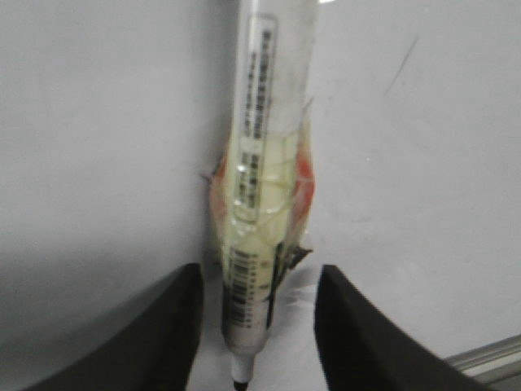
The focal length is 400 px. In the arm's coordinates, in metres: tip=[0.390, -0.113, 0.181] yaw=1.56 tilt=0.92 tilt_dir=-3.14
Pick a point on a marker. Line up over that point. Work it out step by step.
Marker: pixel (263, 182)
Where the gripper would land: (259, 293)
Gap right in the picture: about 0.000 m
Gap up in the picture: about 0.013 m
Picture right, in the arm's axes = (cos(yaw), sin(yaw)) = (cos(1.56), sin(1.56)) = (0.011, 1.000)
Picture up, in the arm's axes = (-sin(yaw), cos(yaw)) = (-1.000, 0.011)
Move = gap right * picture right + gap up * picture up = 0.000 * (0.011, 1.000) + 0.013 * (-1.000, 0.011) = (-0.013, 0.000) m
Goal = tip + move = (0.390, -0.113) + (-0.013, 0.000) = (0.377, -0.113) m
Length of the move = sqrt((-0.013)^2 + 0.000^2) = 0.013 m
Lined up before the move (within 0.02 m)? 0.013 < 0.02, so yes
